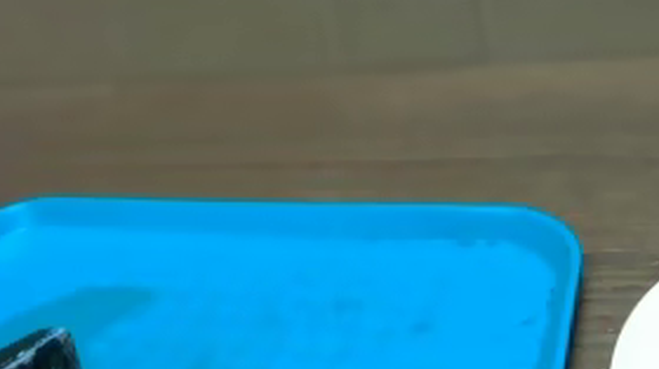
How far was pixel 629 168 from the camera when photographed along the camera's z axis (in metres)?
0.452

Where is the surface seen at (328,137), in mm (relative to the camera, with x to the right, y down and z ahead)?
(1, -36, 583)

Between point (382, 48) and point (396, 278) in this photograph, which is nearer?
point (396, 278)

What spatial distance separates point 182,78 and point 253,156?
215 millimetres

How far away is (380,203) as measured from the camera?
0.456 m

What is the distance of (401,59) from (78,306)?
0.338 meters

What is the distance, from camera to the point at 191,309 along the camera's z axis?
437 millimetres

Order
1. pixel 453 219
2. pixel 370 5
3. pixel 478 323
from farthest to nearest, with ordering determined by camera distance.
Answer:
pixel 370 5 > pixel 453 219 > pixel 478 323

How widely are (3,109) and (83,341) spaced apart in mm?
442

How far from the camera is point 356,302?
16.01 inches

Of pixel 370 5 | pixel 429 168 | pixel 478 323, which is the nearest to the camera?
pixel 478 323

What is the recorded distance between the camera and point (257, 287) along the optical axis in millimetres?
439

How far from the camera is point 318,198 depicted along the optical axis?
0.511 meters

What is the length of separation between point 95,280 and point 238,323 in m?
0.117

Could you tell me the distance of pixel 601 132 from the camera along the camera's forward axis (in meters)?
0.495

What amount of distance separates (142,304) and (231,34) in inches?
13.59

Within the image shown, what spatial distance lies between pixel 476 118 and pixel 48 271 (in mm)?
299

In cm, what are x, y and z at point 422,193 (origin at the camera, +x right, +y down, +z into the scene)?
(6.0, 0.6, 48.6)

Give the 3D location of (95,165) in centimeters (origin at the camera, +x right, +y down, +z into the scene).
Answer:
(-18.0, -1.7, 63.6)

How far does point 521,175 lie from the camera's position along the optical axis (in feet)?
1.565

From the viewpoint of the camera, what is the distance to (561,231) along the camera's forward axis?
0.389 m

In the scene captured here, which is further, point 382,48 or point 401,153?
point 382,48

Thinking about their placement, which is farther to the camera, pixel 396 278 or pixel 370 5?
pixel 370 5
